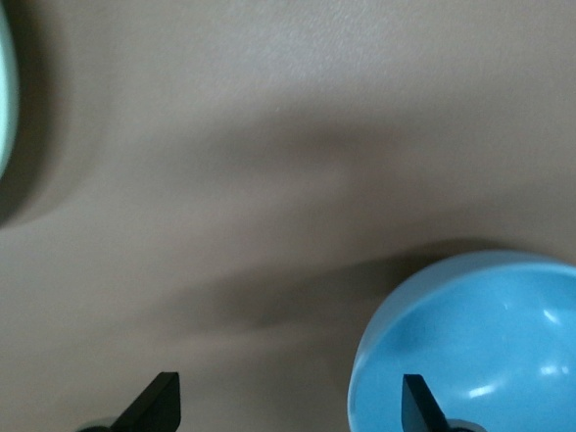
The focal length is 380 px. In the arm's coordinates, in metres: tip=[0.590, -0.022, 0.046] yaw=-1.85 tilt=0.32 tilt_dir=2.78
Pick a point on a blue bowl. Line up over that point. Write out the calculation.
Blue bowl: at (509, 363)
Spot straight below the gripper: (299, 316)
Gap right in the image ≈ 0.114 m
Gap up in the image ≈ -0.021 m
Image right, in the arm's axes = (cos(yaw), sin(yaw)) = (cos(-1.85), sin(-1.85)) = (-0.276, -0.961)
Image up, in the arm's axes = (-sin(yaw), cos(yaw)) = (0.961, -0.276)
Move = gap right * image right + gap up * image up = 0.114 * (-0.276, -0.961) + (-0.021) * (0.961, -0.276) = (-0.052, -0.104) m
Target = tip + move = (0.590, -0.022) + (-0.052, -0.104) = (0.538, -0.126) m
Length of the move = sqrt((-0.052)^2 + (-0.104)^2) = 0.116 m
Lined up before the move (within 0.02 m)? 0.116 >= 0.02, so no
